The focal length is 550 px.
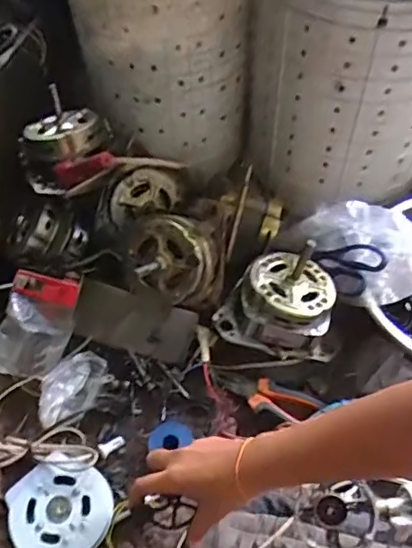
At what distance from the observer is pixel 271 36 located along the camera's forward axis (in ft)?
2.554

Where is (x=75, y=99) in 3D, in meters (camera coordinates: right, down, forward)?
(-0.239, -0.311, 1.053)

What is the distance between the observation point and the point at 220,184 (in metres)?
0.823

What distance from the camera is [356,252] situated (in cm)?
77.2

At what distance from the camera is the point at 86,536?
58.9 cm

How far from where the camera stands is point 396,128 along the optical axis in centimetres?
78.0

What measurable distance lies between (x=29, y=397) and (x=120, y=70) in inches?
18.35

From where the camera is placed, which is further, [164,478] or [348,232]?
[348,232]

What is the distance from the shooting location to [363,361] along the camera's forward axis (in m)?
0.757

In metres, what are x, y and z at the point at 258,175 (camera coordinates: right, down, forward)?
(0.083, -0.153, 0.921)

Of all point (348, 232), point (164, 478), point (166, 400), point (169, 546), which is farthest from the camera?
point (348, 232)

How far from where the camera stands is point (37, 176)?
2.627ft

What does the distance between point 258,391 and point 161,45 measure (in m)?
0.471

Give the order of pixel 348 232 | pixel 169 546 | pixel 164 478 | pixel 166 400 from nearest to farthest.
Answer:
pixel 164 478, pixel 169 546, pixel 166 400, pixel 348 232

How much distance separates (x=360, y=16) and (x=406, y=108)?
0.488ft

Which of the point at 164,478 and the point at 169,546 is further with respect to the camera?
the point at 169,546

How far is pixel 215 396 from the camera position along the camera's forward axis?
0.699 meters

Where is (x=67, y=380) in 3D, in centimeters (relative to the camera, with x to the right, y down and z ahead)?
(-18.4, 14.4, 71.9)

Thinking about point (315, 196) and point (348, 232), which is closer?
point (348, 232)

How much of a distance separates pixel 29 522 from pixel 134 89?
59.2 centimetres

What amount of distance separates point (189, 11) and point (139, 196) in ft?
0.836

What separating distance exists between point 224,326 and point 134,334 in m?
0.123

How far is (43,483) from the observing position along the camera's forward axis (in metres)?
0.634
